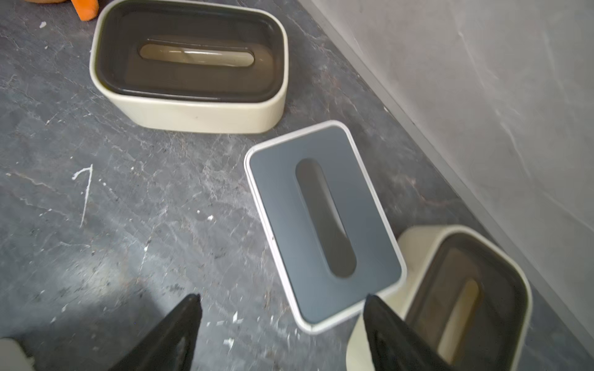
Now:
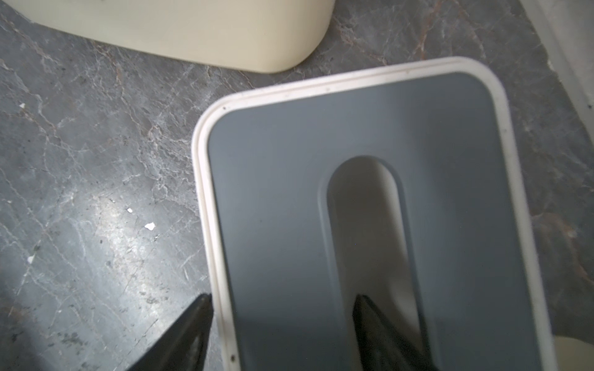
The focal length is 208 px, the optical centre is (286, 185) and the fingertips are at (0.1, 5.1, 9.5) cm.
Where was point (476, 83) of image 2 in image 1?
[340, 128]
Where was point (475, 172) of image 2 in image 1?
[345, 157]
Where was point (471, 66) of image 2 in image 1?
[337, 123]
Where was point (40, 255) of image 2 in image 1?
[151, 245]
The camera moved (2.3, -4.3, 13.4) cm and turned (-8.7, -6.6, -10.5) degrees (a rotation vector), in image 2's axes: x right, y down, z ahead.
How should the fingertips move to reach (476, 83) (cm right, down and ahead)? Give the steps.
In image 1: (340, 128)
Lens distortion: small
Corrected for the turn = (340, 128) rotated by (8.7, 6.6, 10.5) degrees = (384, 104)
Parallax in x = 384 - 476 = -92 px
Pixels from centre = 384 - 286 = 98 px
Depth = (focal length × move right - pixels from centre × move ahead) / parallax = (208 × 2.3 - 98 × 13.4) / (-92) = (478.4 - 1313.2) / (-92) = -834.8 / (-92) = 9.1 cm
Right of the camera ≈ 8.4 cm
Down from the camera ≈ -4.1 cm
From the fingertips = (right, down, depth) - fingertips = (8.4, -4.1, 9.1) - (0.1, 5.1, 9.5) = (8.3, -9.2, -0.4) cm
Would closing now pinch that exact spot? no
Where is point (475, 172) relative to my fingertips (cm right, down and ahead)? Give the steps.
In image 1: (345, 157)
Lens distortion: small
Corrected for the turn = (345, 157) rotated by (8.7, 6.6, 10.5) degrees = (382, 137)
Parallax in x = 382 - 475 = -93 px
Pixels from centre = 382 - 286 = 96 px
Depth = (focal length × move right - pixels from centre × move ahead) / parallax = (208 × 2.3 - 96 × 13.4) / (-93) = (478.4 - 1286.4) / (-93) = -808 / (-93) = 8.7 cm
Right of the camera = (x - centre x) × depth / focal length = (475 - 286) × 8.7 / 208 = 7.9 cm
Down from the camera = (y - centre y) × depth / focal length = (172 - 185) × 8.7 / 208 = -0.5 cm
From the fingertips = (right, down, depth) - fingertips = (7.9, -0.5, 8.7) - (0.1, 5.1, 9.5) = (7.8, -5.6, -0.8) cm
Would closing now pinch that exact spot? no
